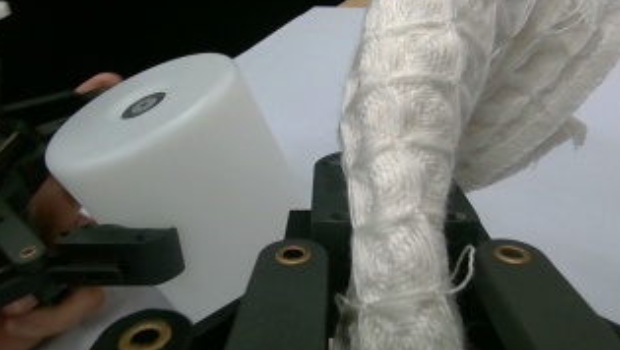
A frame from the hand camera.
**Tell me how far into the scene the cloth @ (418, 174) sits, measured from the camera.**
69 mm.

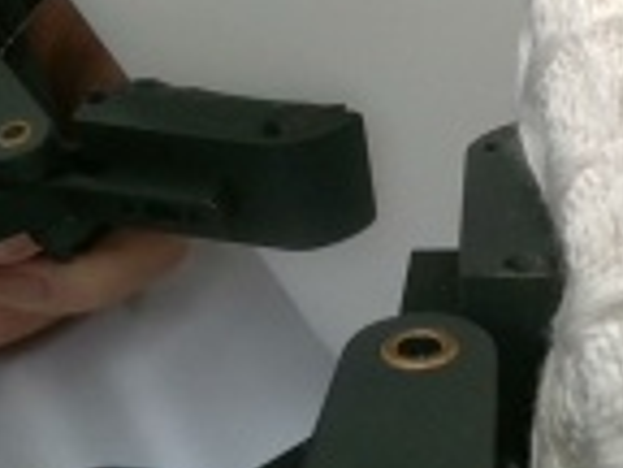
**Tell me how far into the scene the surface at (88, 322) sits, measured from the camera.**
293 mm.

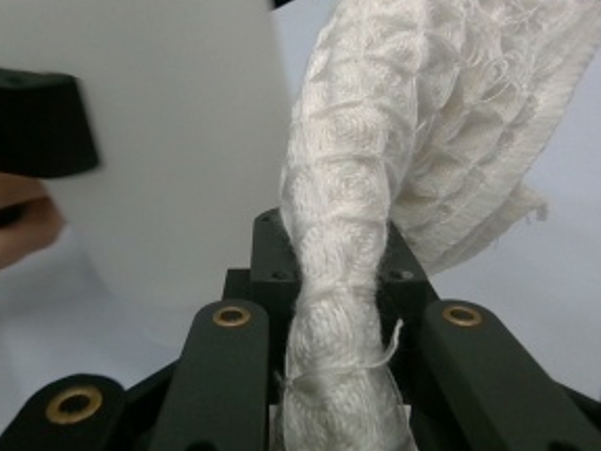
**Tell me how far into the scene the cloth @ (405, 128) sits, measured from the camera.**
87 mm.

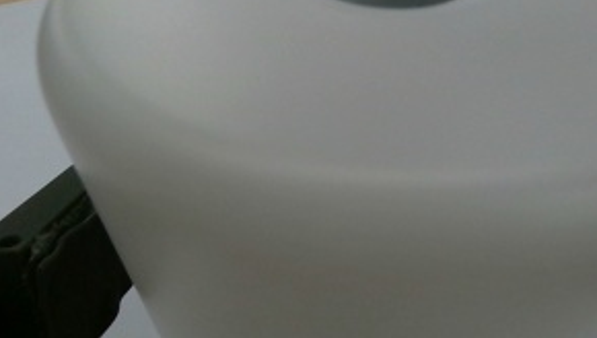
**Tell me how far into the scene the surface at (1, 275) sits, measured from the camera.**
64 mm.

